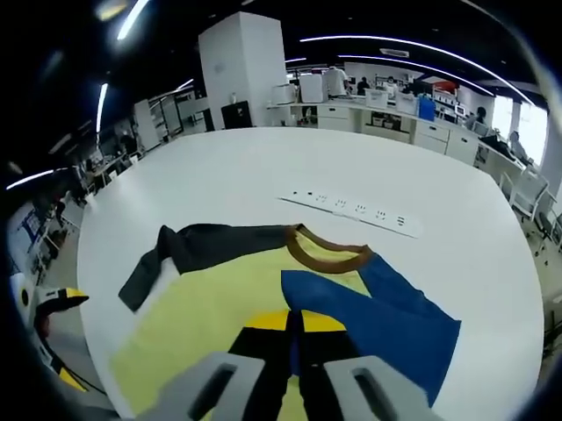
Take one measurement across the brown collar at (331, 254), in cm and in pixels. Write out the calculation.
Actual size ≈ 12.1 cm
Endpoints: (287, 240), (363, 265)
Size in the image = √((363 − 287)² + (265 − 240)²) = 80 px
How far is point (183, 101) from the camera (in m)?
4.18
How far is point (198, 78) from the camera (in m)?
2.26
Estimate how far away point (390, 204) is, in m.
0.34
